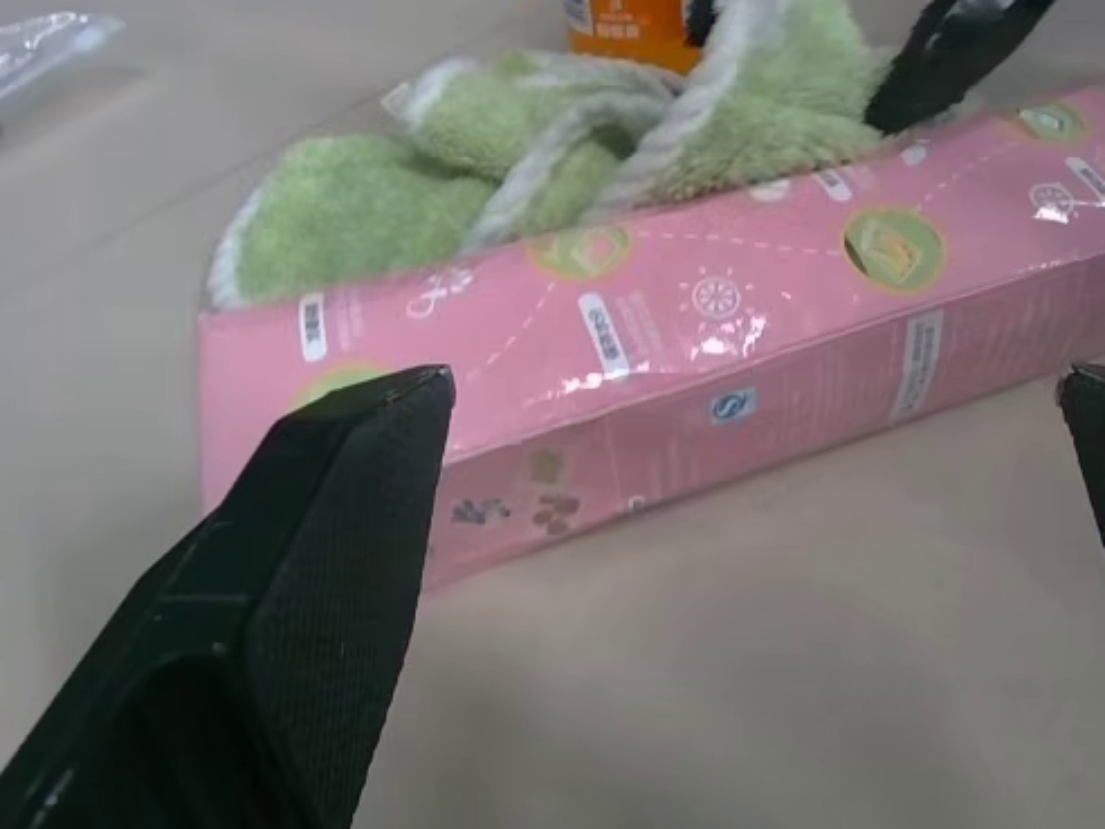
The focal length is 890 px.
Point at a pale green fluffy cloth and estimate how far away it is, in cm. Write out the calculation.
Location: (522, 144)
Edge pixels: (242, 210), (876, 54)
Apparent size = √((876 - 242)² + (210 - 54)²) = 653 px
Real size ≈ 19.6 cm
Distance from the camera = focal length × real size / apparent size = 890 × 19.6 / 653 = 26.7 cm
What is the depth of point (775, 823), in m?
0.153
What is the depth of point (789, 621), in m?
0.183
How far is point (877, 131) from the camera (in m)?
0.217
